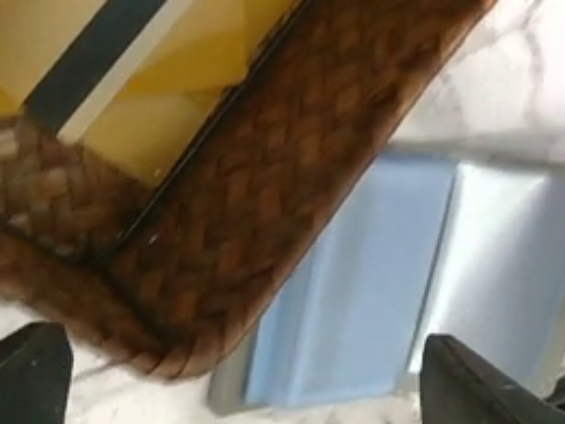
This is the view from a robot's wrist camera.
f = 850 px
Query: Estimate how far from the lens pixel 200,204 is. (Unit: m) A rough figure will do.
Result: About 0.24 m from the camera.
Query: Any tray in view? (yes/no)
Result: yes
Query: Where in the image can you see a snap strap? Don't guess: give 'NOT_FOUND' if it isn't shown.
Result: NOT_FOUND
